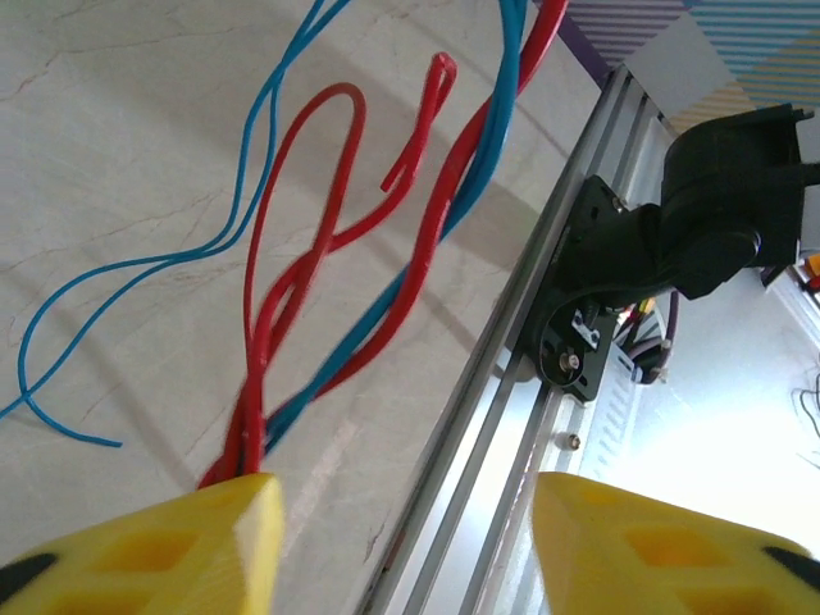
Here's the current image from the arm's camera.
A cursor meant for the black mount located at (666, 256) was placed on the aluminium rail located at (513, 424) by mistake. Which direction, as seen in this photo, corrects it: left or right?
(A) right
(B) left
A

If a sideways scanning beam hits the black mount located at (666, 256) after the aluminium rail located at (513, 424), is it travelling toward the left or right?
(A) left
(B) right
B

